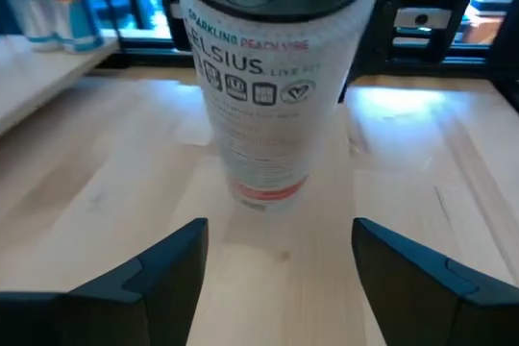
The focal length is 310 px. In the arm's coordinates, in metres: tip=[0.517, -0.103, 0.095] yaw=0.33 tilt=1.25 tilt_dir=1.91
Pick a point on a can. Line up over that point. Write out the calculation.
Can: pixel (81, 37)
Going straight down, the gripper lands: below the picture
Gap right in the picture ≈ -0.225 m
Gap up in the picture ≈ 0.340 m
Picture right, in the arm's axes = (cos(yaw), sin(yaw)) = (cos(0.33), sin(0.33)) = (0.946, 0.324)
Picture up, in the arm's axes = (-sin(yaw), cos(yaw)) = (-0.324, 0.946)
Move = gap right × picture right + gap up × picture up = -0.225 × (0.946, 0.324) + 0.340 × (-0.324, 0.946) = (-0.323, 0.249) m
Target = tip + move = (0.517, -0.103) + (-0.323, 0.249) = (0.194, 0.146) m
Length of the move = √((-0.323)² + 0.249²) = 0.408 m
Already lined up (within 0.02 m)? 0.408 ≥ 0.02, so no
